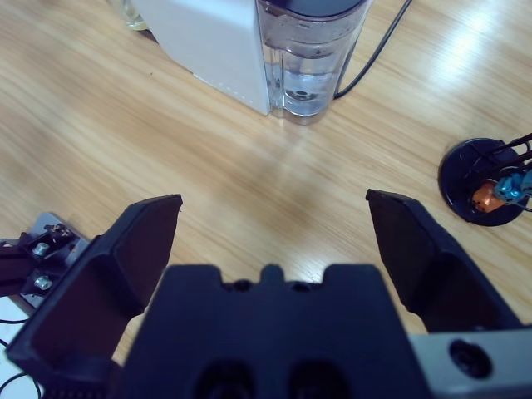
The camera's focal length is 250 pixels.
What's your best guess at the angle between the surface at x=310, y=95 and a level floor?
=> 89°
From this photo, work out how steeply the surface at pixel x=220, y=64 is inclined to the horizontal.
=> 89°
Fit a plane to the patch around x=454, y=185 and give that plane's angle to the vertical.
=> 82°
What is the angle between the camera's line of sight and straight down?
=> 11°
